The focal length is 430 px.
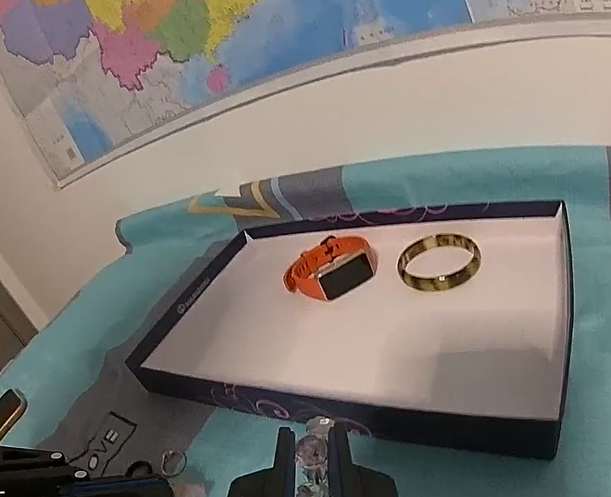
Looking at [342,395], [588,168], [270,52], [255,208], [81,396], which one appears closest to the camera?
[342,395]

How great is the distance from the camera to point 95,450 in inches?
10.90

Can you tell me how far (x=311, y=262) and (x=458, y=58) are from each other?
221 mm

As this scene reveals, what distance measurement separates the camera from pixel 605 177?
294mm

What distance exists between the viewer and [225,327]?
346mm

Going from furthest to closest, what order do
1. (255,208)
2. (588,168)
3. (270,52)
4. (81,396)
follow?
(255,208) > (270,52) > (81,396) > (588,168)

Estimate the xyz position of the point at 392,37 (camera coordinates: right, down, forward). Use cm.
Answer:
(7.5, -19.1, 34.8)

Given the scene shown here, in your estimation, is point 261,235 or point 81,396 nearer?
point 81,396

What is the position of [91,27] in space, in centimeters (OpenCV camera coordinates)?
(-28.6, -32.0, 48.8)

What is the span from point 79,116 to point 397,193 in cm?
52.3

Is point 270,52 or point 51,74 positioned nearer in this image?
point 270,52

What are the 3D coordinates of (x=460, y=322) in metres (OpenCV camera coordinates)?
(0.096, 0.043, 0.251)

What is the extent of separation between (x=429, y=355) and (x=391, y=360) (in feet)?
0.08

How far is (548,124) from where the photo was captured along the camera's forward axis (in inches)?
12.52

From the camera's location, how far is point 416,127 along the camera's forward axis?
15.18 inches

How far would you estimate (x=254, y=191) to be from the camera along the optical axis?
50.6 centimetres

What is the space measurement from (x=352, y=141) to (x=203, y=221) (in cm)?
24.3

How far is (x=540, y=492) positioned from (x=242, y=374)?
0.676 ft

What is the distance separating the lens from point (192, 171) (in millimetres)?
565

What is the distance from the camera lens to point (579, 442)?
0.506 ft

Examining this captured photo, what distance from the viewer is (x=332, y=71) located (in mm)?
395

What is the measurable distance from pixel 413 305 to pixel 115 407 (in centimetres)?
25.0

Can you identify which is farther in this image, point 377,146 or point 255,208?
point 255,208
